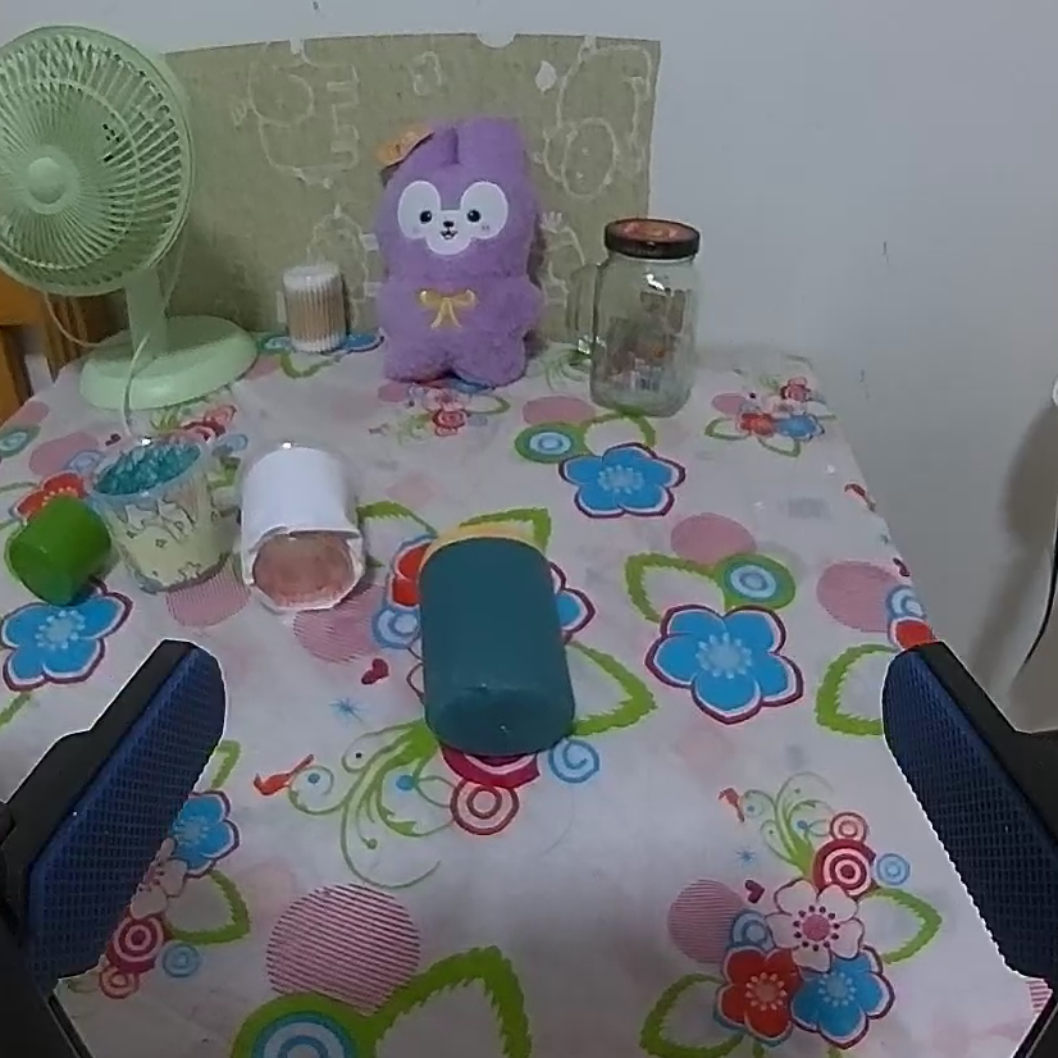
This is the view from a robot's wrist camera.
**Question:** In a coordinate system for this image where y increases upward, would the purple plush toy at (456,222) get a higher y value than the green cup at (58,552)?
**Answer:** yes

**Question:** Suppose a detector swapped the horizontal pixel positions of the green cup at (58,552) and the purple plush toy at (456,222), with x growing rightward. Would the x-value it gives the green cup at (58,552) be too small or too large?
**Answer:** too large

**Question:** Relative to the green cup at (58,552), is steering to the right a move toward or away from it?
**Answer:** away from

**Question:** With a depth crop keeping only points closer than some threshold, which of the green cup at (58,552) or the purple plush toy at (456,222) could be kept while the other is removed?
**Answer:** the green cup

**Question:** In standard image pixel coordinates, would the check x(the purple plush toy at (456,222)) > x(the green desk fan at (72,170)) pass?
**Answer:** yes

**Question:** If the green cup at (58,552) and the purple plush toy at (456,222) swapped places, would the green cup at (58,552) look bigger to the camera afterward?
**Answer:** no

